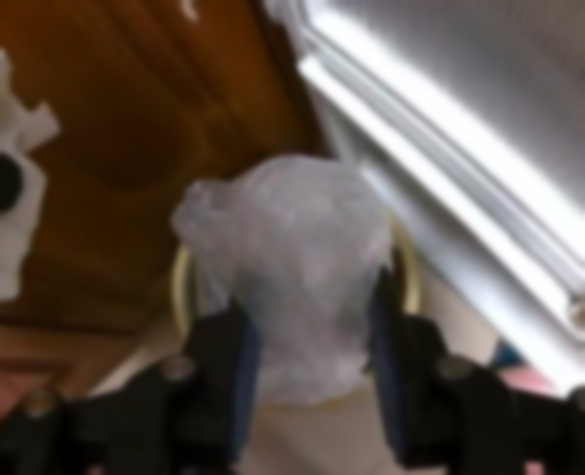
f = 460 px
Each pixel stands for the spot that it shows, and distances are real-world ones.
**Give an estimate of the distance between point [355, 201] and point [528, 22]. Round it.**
about 0.08 metres

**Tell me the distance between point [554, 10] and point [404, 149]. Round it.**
about 0.15 metres

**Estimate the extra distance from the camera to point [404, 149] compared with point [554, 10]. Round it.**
about 0.14 metres

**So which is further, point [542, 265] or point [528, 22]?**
point [542, 265]

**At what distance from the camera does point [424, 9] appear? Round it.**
about 0.17 metres

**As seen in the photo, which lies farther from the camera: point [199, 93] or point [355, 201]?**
point [199, 93]

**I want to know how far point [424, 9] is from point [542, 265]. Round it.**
about 0.14 metres

